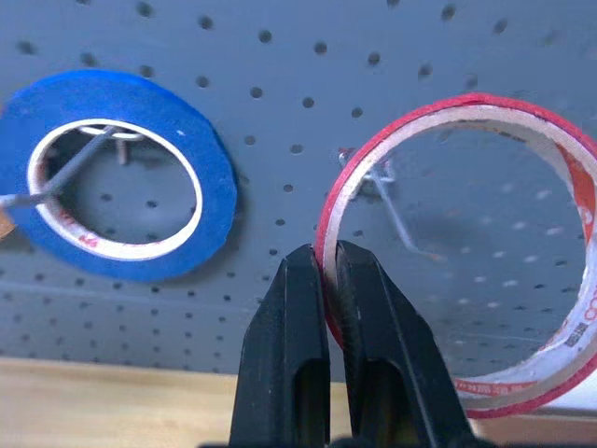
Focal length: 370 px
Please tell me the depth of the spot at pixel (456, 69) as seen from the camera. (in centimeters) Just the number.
16.5
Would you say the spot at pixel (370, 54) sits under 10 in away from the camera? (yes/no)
Yes.
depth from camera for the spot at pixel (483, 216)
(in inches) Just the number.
8.2
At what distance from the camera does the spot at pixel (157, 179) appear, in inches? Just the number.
7.4
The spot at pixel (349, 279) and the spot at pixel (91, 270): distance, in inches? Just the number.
7.2
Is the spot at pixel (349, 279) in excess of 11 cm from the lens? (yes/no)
No.
